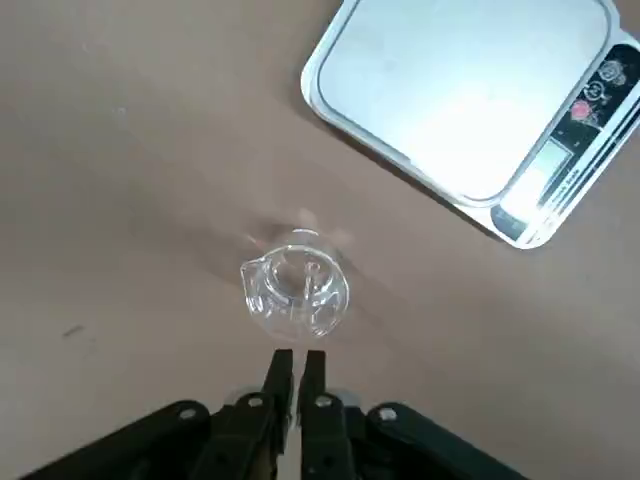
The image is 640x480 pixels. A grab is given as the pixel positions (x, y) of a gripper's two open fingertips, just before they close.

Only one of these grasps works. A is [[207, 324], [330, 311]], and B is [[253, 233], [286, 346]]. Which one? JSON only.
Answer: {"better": "B", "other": "slips"}

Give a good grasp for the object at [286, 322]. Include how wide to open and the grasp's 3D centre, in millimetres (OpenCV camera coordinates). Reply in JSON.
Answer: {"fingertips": [[233, 278], [362, 296]], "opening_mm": 90, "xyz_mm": [-16, 29, 271]}

